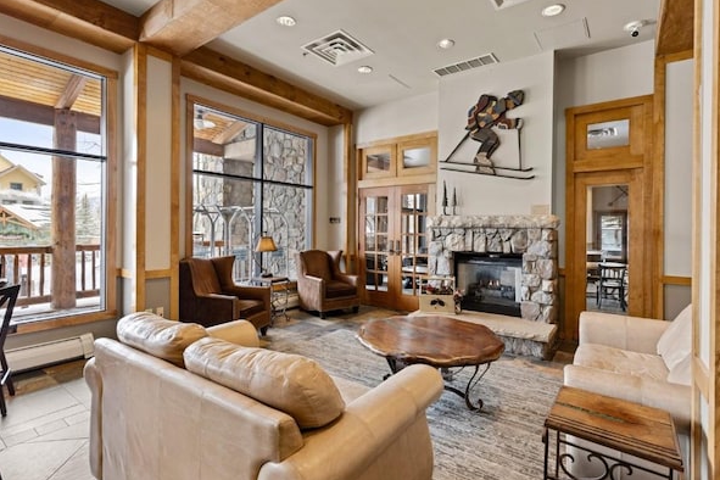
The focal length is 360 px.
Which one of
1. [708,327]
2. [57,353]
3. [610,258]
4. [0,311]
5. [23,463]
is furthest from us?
[610,258]

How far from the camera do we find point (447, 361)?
2246 mm

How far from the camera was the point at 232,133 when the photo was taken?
17.2 feet

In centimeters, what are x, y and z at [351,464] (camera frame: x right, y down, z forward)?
(-3, 69, 110)

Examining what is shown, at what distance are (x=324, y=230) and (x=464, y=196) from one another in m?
2.73

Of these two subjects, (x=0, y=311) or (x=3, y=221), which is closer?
(x=0, y=311)

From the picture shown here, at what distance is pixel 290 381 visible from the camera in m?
1.14

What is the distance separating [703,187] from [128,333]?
7.97ft

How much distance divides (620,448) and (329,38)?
4185 millimetres

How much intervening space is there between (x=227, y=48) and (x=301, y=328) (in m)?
3.55

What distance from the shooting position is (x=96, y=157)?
3740 millimetres

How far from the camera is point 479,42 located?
3.93 meters

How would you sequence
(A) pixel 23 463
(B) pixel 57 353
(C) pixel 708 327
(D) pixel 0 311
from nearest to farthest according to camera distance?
(C) pixel 708 327 < (A) pixel 23 463 < (D) pixel 0 311 < (B) pixel 57 353

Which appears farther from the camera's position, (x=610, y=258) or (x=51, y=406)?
(x=610, y=258)

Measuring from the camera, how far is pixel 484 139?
4552mm

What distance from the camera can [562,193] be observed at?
4.33 m

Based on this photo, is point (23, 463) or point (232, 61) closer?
point (23, 463)

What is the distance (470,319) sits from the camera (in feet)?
13.5

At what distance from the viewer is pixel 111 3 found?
3.34 metres

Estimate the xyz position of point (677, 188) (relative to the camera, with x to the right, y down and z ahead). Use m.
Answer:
(3.24, -0.53, 3.57)

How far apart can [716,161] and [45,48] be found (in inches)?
189

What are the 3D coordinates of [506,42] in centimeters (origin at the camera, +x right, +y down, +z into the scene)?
(162, -219, 391)

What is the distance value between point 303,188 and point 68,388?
4.11 metres
